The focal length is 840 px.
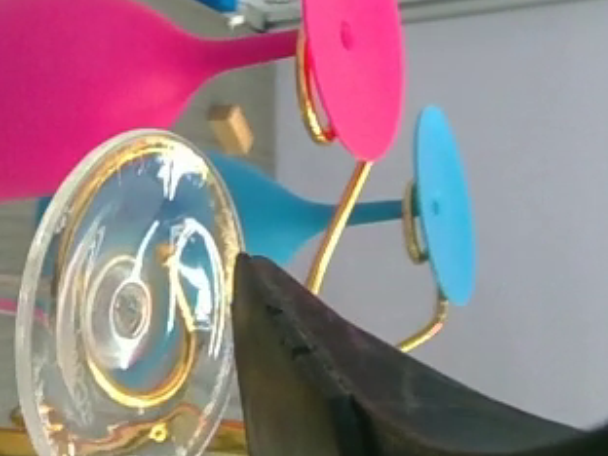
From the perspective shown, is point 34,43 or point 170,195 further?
point 34,43

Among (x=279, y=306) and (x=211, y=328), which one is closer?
(x=279, y=306)

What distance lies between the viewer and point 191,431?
169 millimetres

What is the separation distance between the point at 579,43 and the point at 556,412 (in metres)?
0.379

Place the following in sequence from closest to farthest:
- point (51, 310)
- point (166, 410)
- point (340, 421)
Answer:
point (340, 421) < point (51, 310) < point (166, 410)

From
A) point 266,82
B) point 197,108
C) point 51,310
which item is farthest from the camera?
point 266,82

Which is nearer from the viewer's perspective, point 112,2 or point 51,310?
point 51,310

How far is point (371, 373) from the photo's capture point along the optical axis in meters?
0.091

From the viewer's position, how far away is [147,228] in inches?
6.31

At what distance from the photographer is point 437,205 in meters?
0.329

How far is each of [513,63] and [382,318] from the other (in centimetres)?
31.3

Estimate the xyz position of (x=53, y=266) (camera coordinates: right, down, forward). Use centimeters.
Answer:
(-4.4, 0.7, 14.3)

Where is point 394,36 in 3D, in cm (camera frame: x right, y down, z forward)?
(2.8, -6.2, 28.0)

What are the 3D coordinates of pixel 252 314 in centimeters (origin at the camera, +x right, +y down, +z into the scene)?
(-0.8, 1.2, 11.9)

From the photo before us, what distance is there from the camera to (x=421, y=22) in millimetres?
997

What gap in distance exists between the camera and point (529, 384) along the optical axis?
0.955 m

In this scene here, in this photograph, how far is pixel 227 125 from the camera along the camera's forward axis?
873 mm

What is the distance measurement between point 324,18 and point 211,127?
651 mm

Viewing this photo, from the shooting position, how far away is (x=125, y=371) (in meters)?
0.157

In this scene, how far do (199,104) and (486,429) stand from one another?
80.5 centimetres

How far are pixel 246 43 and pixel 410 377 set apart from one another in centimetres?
19.0

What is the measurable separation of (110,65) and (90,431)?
14.9 centimetres

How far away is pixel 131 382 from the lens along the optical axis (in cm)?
15.8
